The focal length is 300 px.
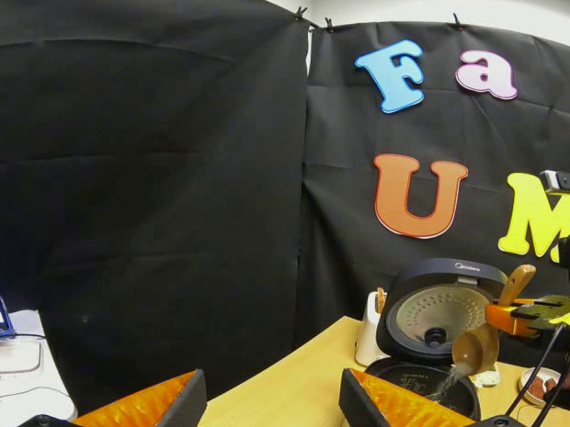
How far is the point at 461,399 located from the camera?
328 millimetres

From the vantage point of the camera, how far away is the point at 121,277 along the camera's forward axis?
0.682 m

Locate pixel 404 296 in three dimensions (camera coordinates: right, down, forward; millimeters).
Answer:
(175, 132, 385)

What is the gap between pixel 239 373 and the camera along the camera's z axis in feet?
3.074

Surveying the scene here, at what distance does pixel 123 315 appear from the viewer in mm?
682

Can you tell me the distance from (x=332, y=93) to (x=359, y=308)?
918 millimetres

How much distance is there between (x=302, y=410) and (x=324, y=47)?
1385 mm

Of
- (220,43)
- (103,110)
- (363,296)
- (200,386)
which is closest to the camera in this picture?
(200,386)

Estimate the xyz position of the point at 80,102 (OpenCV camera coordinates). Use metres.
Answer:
(-0.510, -0.343, 0.561)

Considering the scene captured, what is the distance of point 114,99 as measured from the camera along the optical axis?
2.035 ft

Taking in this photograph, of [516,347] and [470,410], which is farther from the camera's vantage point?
[516,347]

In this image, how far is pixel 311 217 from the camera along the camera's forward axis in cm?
105.6

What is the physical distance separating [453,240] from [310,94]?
2.616ft

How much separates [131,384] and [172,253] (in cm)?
50.8

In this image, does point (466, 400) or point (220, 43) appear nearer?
point (466, 400)

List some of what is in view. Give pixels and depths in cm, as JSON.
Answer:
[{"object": "open rice cooker", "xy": [434, 347], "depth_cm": 40.6}]

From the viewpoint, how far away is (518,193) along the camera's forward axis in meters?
0.705

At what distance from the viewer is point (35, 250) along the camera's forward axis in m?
0.530
